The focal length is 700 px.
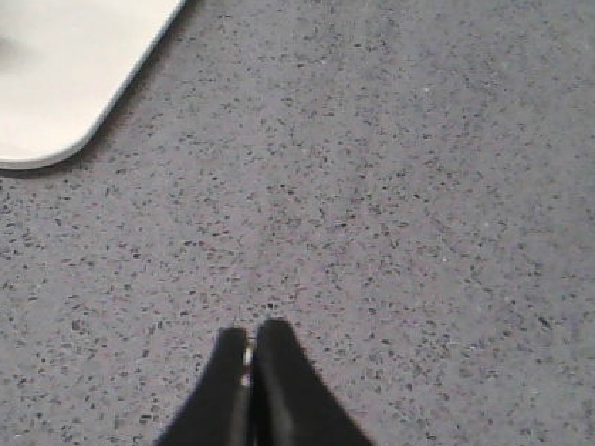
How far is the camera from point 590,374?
29.3 centimetres

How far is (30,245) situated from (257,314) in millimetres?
97

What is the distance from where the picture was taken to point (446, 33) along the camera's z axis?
0.42 meters

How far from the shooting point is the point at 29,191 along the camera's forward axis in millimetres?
298

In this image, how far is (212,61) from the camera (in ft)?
1.21

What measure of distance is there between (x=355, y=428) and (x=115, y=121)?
275 millimetres

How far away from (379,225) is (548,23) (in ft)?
0.69

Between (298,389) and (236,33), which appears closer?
(298,389)

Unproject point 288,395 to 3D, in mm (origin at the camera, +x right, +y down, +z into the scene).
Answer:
(-1, 22, 90)

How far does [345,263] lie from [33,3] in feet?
0.74

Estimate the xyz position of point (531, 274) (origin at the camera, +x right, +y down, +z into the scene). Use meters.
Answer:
(0.102, 0.022, 0.318)

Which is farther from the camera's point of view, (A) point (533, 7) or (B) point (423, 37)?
(A) point (533, 7)

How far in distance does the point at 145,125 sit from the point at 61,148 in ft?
0.16

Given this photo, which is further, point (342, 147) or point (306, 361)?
point (342, 147)

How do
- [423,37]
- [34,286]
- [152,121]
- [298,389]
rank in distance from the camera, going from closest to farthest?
[298,389], [34,286], [152,121], [423,37]

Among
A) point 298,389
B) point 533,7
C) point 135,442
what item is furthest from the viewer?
point 533,7

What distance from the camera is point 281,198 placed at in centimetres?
32.0

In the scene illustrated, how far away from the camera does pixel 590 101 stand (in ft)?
1.32

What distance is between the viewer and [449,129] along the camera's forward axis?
0.37 meters

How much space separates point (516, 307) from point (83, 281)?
7.10 inches

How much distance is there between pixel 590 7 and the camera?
0.46 m

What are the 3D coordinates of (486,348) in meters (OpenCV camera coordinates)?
(0.075, 0.050, 0.291)

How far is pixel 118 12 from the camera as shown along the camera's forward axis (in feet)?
1.25
